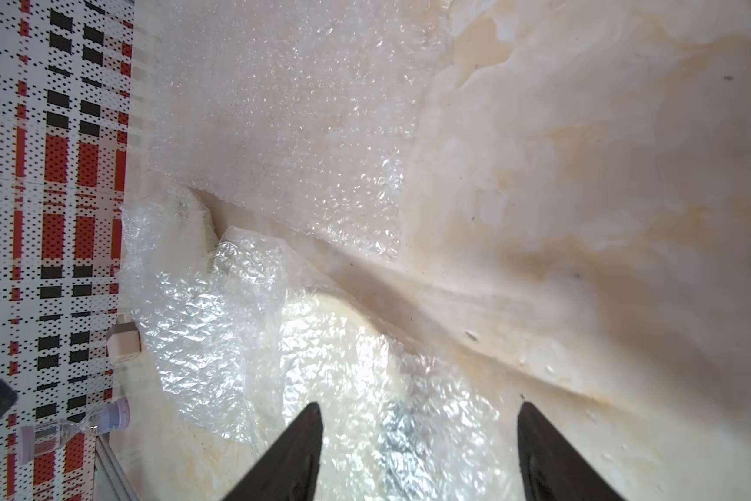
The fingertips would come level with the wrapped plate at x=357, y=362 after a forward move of 5cm.
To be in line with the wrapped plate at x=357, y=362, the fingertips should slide 3cm left.
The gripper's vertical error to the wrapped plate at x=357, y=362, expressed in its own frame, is 3cm down.
